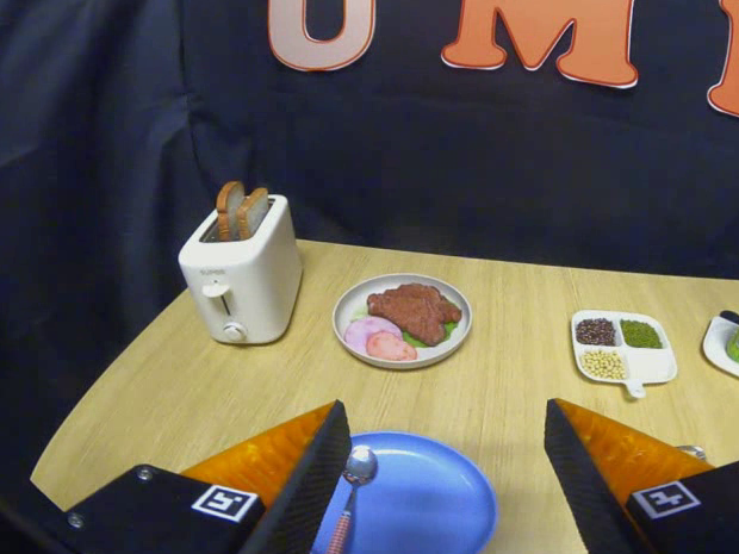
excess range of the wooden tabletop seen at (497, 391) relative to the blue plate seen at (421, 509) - 125 mm
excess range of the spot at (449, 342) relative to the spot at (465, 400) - 74 mm
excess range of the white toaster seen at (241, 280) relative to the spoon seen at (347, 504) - 142 mm
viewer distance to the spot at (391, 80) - 638 mm
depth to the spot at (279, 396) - 460 mm
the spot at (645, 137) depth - 519 mm
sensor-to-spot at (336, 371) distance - 494 mm
